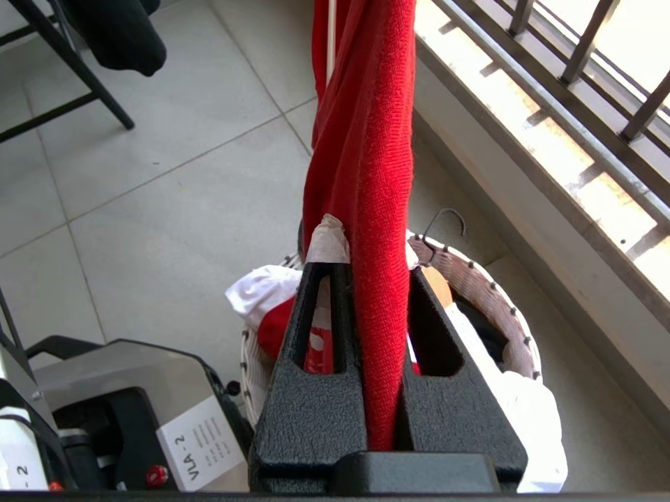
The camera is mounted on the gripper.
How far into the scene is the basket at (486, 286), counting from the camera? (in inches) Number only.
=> 22.7
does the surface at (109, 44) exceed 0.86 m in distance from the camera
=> No.
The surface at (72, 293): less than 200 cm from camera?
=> Yes.
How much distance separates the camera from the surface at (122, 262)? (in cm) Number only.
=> 103.3
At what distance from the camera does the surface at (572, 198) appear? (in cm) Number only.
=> 68.5
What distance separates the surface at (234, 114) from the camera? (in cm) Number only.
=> 118.8
